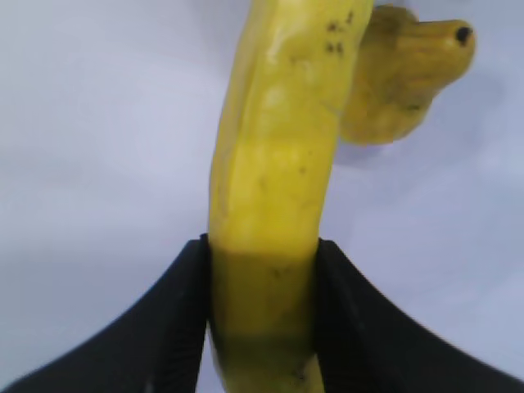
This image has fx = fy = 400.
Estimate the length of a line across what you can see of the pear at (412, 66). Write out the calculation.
True size ≈ 6.3 cm
Opposite edges: (394, 140), (424, 21)
Size in the image = √((424 - 394)² + (140 - 21)²) = 123 px
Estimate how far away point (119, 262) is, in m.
0.249
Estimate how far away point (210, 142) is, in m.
0.247
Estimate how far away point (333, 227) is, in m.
0.293
